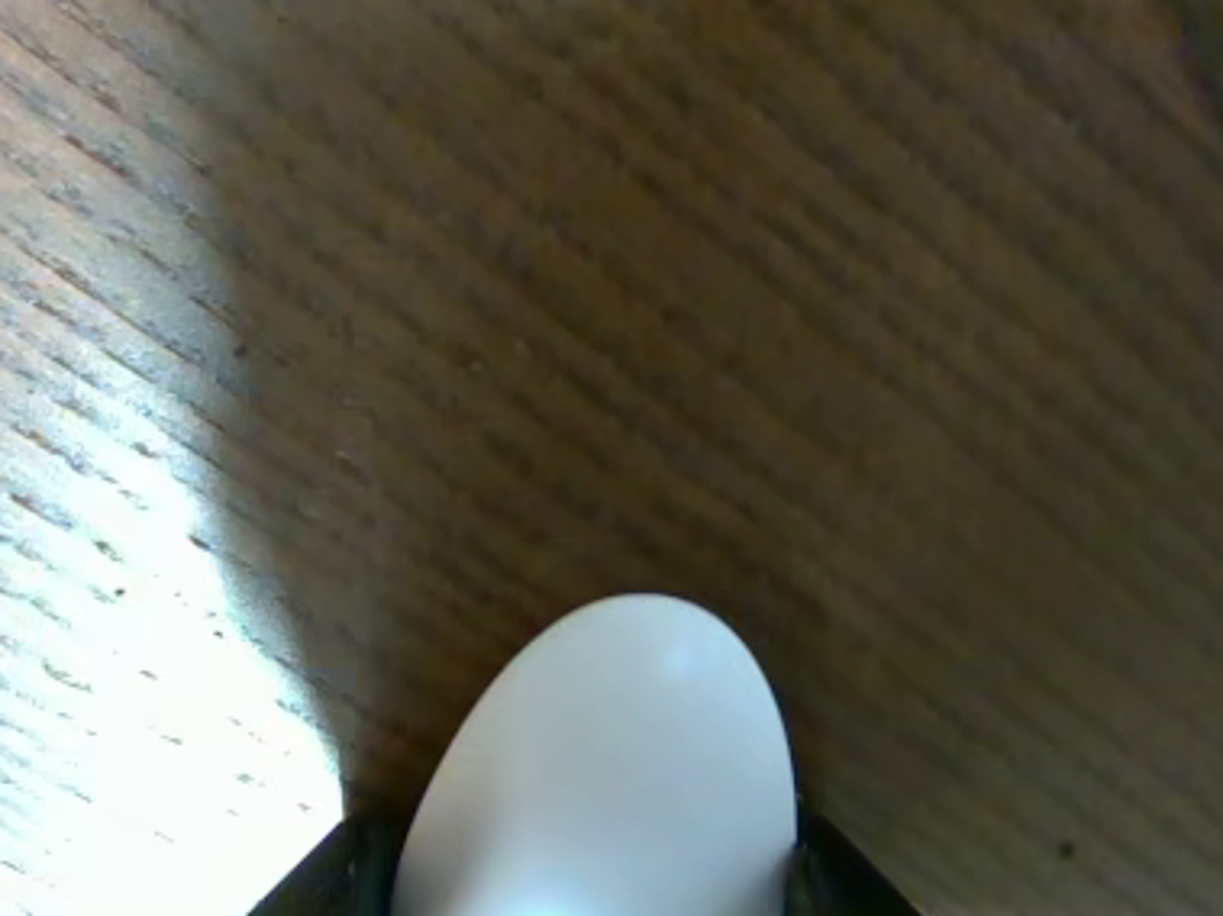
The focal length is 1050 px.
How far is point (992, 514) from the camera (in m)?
0.082
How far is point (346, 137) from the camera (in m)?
0.071
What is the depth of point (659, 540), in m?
0.083
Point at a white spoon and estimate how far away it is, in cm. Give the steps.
Pixel: (585, 907)
Endpoints: (411, 838), (795, 838)
Span in the image = 795 - 411 = 384 px
True span ~ 3.2 cm
Depth = focal length * true span / span in the image = 1050 * 3.2 / 384 = 8.8 cm
